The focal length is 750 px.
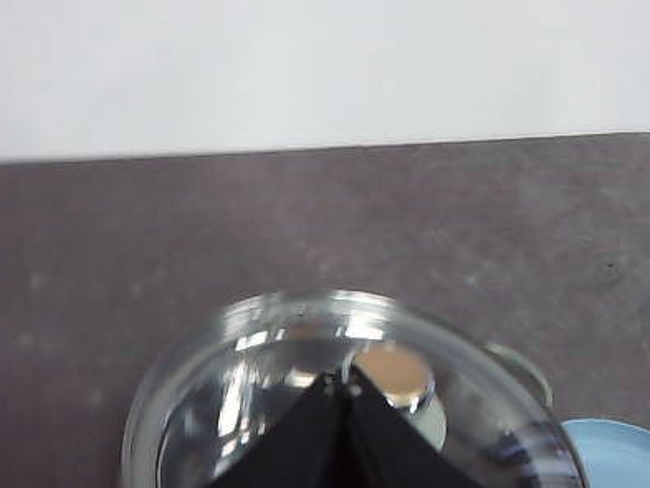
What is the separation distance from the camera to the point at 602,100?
1125 mm

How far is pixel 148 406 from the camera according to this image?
1.285 ft

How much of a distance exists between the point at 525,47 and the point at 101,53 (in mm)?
551

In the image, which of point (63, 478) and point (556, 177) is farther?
point (556, 177)

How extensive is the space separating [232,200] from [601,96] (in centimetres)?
62.3

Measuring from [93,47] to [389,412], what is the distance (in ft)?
2.441

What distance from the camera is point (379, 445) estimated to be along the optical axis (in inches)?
3.89

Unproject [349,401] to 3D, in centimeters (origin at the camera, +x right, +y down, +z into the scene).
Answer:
(0.4, 2.4, 11.5)

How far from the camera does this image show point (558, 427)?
1.425 feet

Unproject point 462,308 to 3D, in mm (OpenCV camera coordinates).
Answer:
(135, 64, 737)

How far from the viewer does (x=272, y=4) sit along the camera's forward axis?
2.701 ft

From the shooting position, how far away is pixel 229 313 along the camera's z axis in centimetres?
45.2

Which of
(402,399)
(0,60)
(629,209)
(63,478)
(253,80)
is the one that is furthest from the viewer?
(629,209)

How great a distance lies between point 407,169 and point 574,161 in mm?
277

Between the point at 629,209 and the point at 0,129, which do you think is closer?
the point at 0,129

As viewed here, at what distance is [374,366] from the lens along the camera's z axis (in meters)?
0.360

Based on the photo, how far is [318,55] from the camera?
88.7 centimetres
